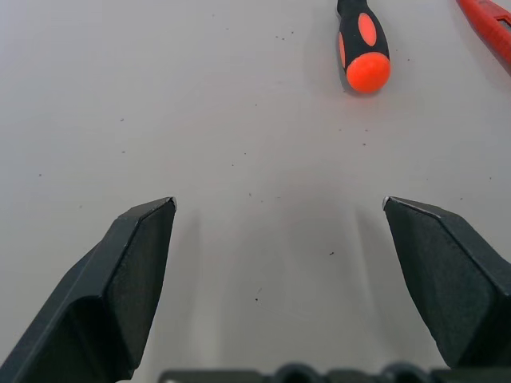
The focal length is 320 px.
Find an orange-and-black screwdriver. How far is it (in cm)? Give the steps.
Location: (362, 41)
Edge pixels: (339, 48), (386, 42)
Size in pixels = √((386 − 339)² + (48 − 42)²) = 47 px
Actual size ≈ 2.4 cm
Depth = focal length × actual size / size in pixels = 320 × 2.4 / 47 = 16.3 cm
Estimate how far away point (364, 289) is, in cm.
12.4
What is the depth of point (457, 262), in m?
0.068
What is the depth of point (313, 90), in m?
0.177
